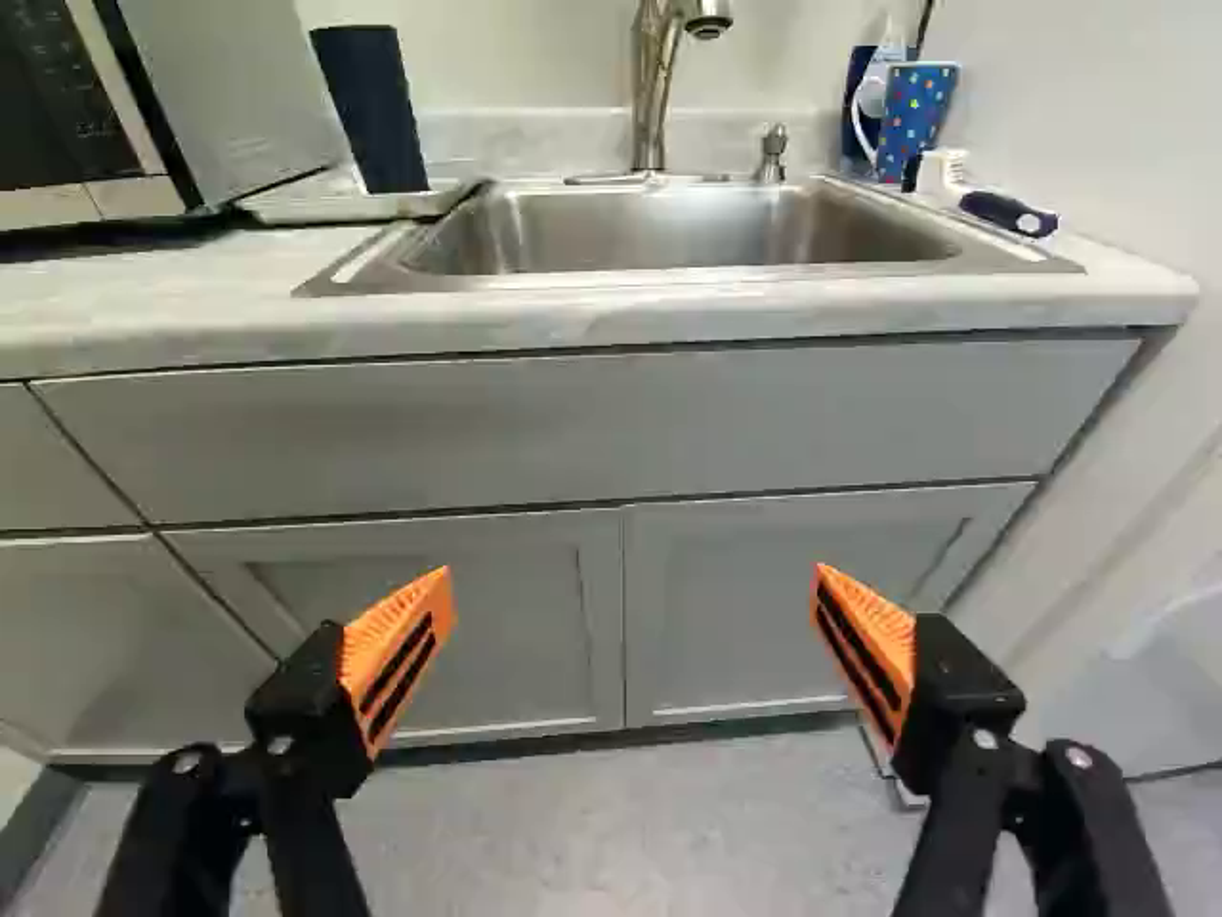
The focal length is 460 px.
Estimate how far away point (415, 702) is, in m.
0.644
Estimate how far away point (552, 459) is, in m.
0.398
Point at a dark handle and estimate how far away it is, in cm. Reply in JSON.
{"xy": [1011, 211], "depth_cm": 45.3}
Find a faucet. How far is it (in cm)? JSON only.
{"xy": [653, 86], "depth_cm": 60.3}
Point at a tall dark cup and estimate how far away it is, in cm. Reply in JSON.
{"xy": [371, 109], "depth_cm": 48.3}
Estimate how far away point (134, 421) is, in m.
0.351
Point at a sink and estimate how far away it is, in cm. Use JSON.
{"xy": [631, 235], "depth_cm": 70.7}
